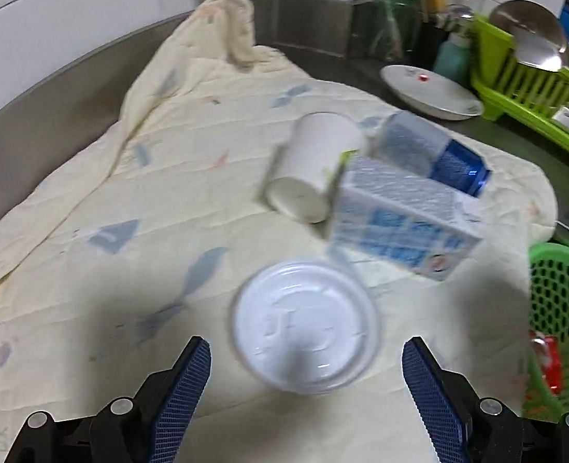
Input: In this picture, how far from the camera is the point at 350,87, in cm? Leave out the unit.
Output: 45.4
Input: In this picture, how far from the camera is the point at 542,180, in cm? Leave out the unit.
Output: 33.2
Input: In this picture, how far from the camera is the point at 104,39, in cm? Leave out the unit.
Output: 30.0
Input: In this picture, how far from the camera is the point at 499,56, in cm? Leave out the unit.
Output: 38.9
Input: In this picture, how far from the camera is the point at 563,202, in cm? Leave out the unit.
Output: 35.7
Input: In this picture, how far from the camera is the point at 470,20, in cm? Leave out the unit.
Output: 42.1
